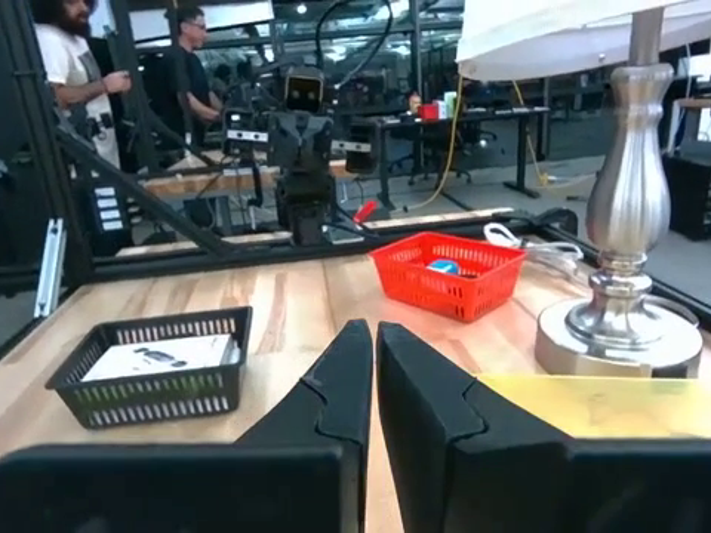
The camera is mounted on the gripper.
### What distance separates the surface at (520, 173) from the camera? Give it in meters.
4.89 m.

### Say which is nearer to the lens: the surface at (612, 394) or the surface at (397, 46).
The surface at (612, 394).

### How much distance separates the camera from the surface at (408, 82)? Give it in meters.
4.37 m.

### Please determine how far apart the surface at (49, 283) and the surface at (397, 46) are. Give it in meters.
4.21 m.

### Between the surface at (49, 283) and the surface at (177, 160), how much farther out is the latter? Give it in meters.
1.39 m.

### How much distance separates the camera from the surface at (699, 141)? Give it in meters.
3.62 m.

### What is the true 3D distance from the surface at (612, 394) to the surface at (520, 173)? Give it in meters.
4.92 m.

